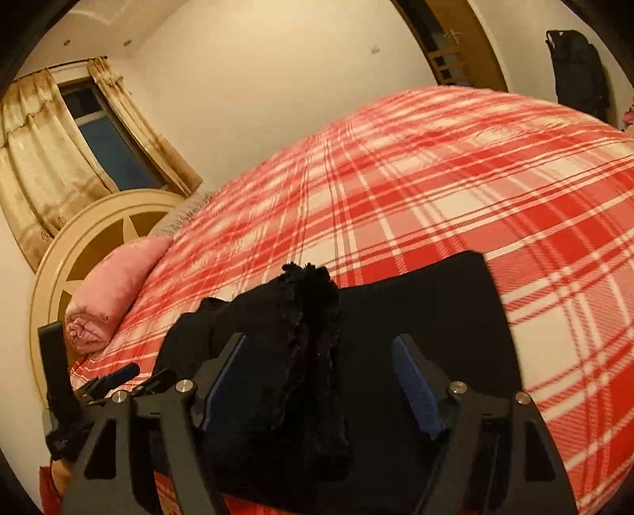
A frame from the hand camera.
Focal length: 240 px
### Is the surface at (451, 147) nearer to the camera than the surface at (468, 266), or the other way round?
surface at (468, 266)

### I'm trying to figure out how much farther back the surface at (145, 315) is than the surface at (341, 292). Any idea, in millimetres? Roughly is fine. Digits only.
291

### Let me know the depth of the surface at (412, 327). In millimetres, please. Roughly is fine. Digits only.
153

